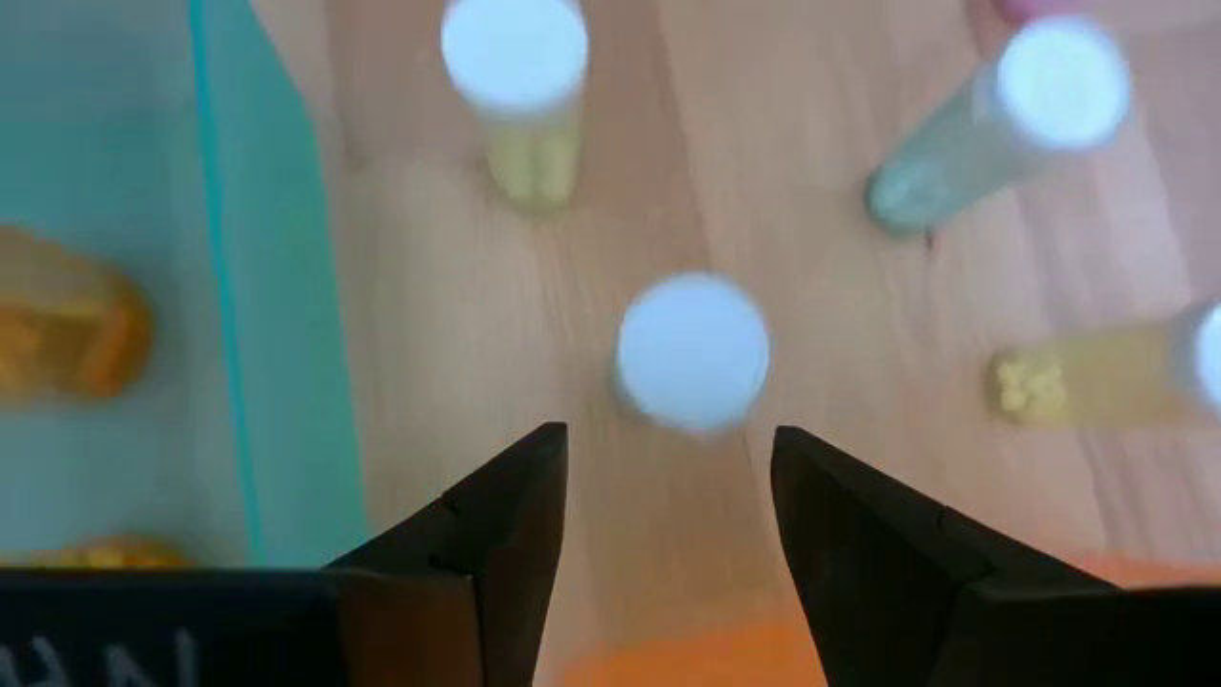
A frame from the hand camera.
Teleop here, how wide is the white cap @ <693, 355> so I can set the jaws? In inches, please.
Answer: Around 1.0 inches.
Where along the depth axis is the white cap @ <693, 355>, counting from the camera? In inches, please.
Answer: Around 4.0 inches.
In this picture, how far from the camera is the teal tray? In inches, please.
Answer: Around 6.4 inches.
